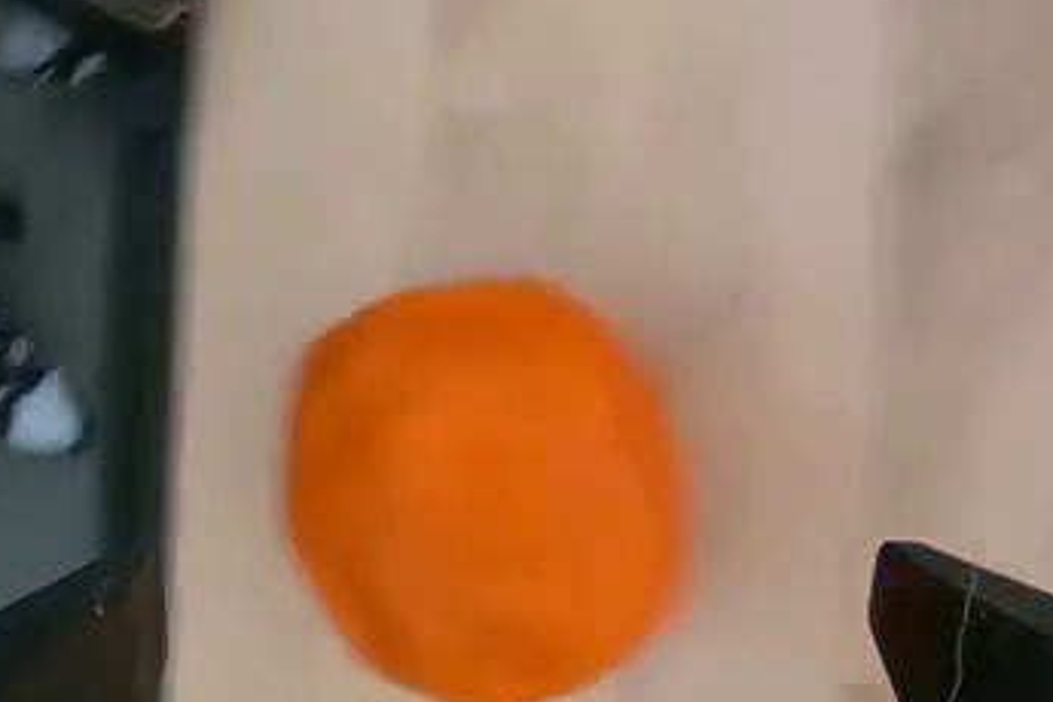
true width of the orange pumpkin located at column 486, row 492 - 61 millimetres
